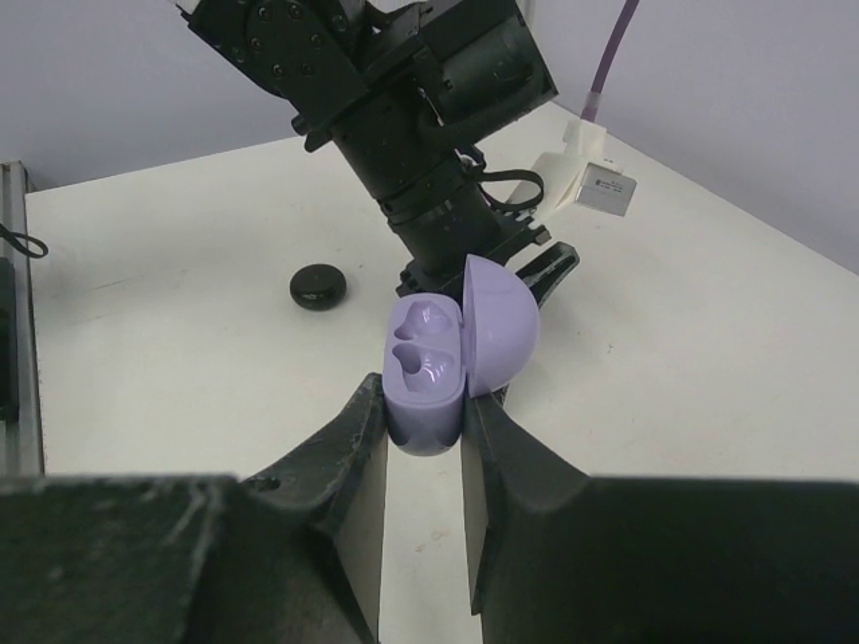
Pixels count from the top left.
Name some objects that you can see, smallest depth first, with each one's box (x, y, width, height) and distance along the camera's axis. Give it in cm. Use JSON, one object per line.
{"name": "white plastic adapter", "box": [509, 117, 127, 111], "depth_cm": 30.8}
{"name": "black round puck", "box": [290, 264, 56, 47], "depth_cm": 44.6}

